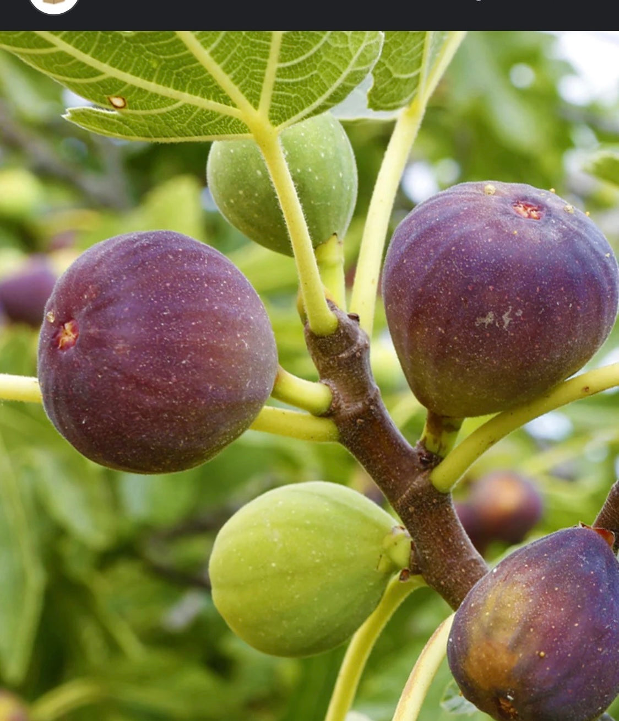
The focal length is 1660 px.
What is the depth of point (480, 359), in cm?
31.8
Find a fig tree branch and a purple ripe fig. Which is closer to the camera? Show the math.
Fig tree branch: pixel (394, 461), depth ≈ 33.9 cm
Purple ripe fig: pixel (155, 351), depth ≈ 30.2 cm
Comparison: 30.2 < 33.9
Closer: purple ripe fig
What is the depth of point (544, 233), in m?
0.318
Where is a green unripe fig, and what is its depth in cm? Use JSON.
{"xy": [304, 566], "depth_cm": 36.4}
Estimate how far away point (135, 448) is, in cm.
30.8
